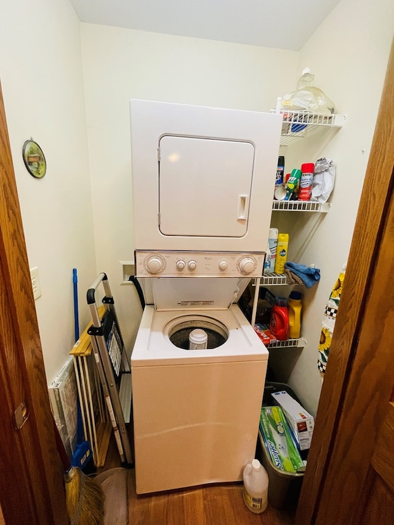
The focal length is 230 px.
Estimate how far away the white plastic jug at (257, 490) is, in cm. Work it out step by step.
Endpoints: (255, 459), (256, 514)
Physical span ≈ 29.9 cm
Span in pixels = sqrt((256 - 255)^2 + (514 - 459)^2) = 55 px
Depth = focal length * physical span / span in pixels = 230 * 29.9 / 55 = 125.0 cm
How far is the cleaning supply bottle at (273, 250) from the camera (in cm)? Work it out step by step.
Endpoints: (274, 227), (270, 272)
Physical span ≈ 28.6 cm
Span in pixels = sqrt((274 - 270)^2 + (272 - 227)^2) = 45 px
Depth = focal length * physical span / span in pixels = 230 * 28.6 / 45 = 146.2 cm
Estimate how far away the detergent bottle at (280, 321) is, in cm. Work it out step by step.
Endpoints: (279, 297), (279, 341)
Physical span ≈ 29.8 cm
Span in pixels = 341 - 297 = 44 px
Depth = focal length * physical span / span in pixels = 230 * 29.8 / 44 = 155.8 cm
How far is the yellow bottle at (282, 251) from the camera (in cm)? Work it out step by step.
Endpoints: (284, 233), (279, 274)
Physical span ≈ 26.9 cm
Span in pixels = sqrt((284 - 279)^2 + (274 - 233)^2) = 41 px
Depth = focal length * physical span / span in pixels = 230 * 26.9 / 41 = 150.9 cm
